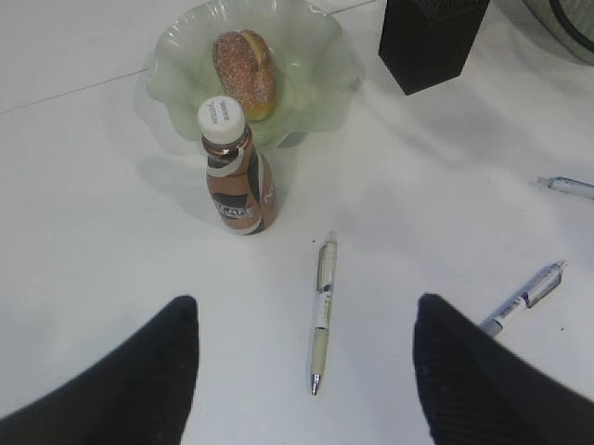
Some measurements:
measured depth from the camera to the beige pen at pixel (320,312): 409 millimetres
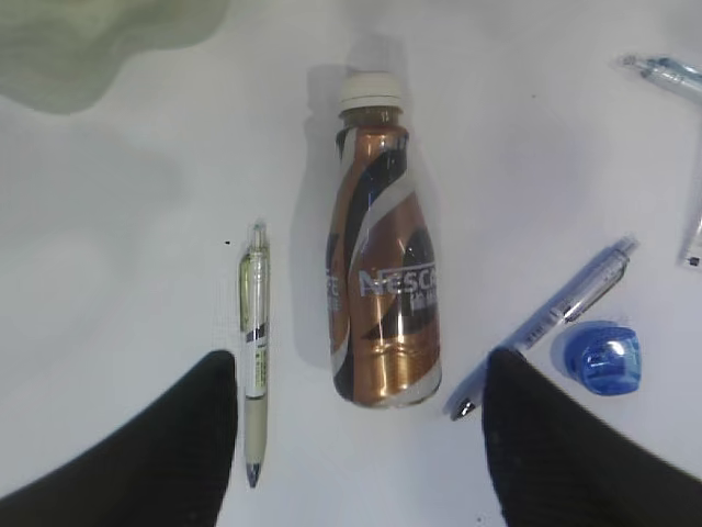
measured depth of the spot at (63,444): 306 millimetres
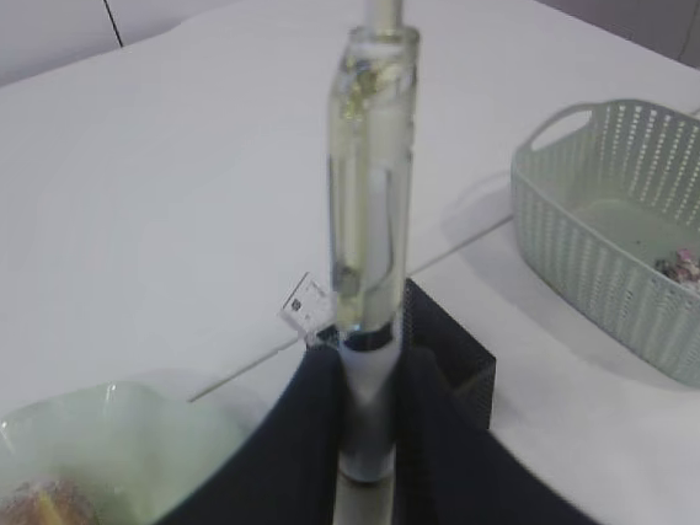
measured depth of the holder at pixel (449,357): 336 millimetres
